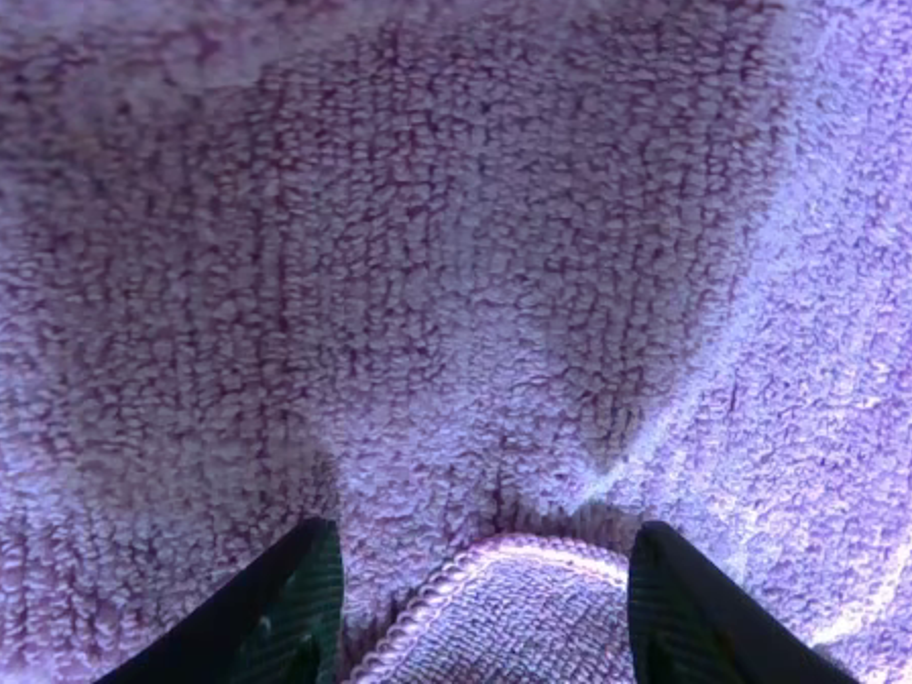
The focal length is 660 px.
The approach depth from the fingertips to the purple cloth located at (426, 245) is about 2 cm.
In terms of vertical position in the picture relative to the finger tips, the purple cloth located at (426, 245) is further up.
